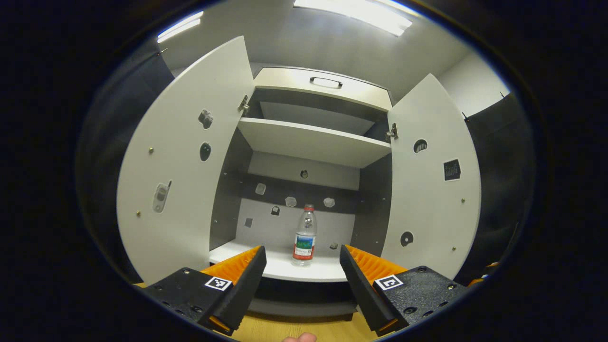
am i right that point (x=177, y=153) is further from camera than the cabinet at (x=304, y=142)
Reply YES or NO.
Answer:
NO.
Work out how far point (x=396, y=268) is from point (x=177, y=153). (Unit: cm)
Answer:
33.2 cm.
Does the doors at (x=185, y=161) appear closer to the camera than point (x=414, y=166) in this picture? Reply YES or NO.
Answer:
YES.
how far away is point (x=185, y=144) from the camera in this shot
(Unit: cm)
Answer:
20.9 cm.
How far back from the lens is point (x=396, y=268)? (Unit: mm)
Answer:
77 mm.
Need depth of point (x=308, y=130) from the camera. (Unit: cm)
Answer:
39.0 cm.
